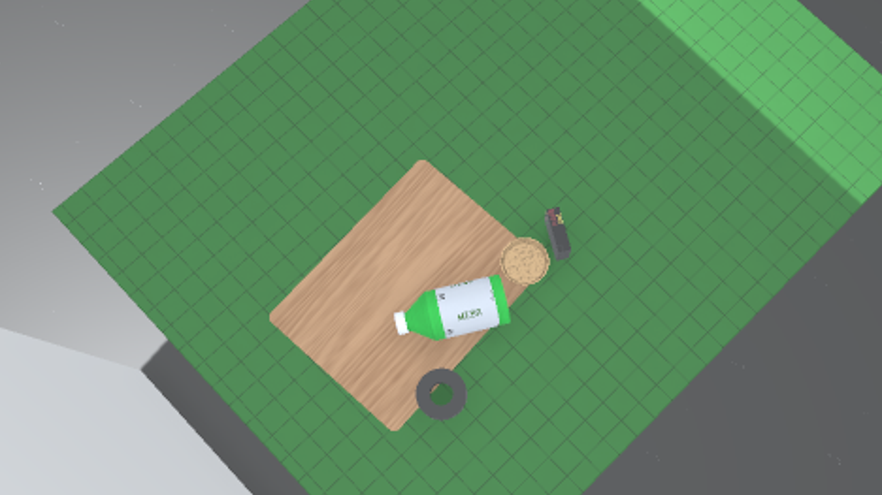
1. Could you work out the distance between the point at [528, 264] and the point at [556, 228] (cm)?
Around 7.1 centimetres.
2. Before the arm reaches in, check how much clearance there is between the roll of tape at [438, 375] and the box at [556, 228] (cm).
Around 21.5 centimetres.
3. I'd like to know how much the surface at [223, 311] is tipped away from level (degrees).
Around 0°.
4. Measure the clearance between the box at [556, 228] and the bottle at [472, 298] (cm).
Around 8.8 centimetres.
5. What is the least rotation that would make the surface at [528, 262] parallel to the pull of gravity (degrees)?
Around 90°.
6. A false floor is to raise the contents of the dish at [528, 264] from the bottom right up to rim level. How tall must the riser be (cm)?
Around 1.2 centimetres.
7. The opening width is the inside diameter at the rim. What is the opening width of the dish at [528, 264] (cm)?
Around 6.6 centimetres.
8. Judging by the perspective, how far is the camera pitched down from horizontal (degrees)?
Around 74°.
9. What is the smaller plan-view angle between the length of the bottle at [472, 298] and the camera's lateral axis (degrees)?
Around 13°.
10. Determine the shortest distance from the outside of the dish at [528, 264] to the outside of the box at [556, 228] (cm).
Around 1.1 centimetres.
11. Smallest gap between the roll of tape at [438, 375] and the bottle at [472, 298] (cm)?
Around 3.8 centimetres.
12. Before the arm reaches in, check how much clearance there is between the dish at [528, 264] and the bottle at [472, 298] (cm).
Around 1.2 centimetres.
